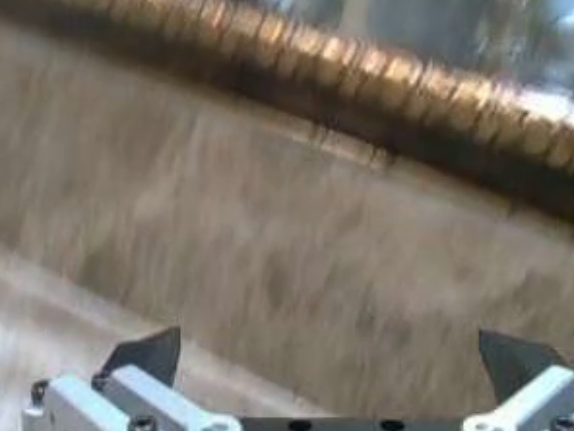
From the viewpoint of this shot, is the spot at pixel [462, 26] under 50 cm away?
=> No
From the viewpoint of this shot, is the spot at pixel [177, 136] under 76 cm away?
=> Yes
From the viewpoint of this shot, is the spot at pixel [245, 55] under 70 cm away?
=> Yes
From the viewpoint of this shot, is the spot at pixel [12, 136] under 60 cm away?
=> Yes
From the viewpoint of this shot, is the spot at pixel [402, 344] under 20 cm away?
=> No
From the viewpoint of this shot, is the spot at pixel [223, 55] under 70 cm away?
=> Yes
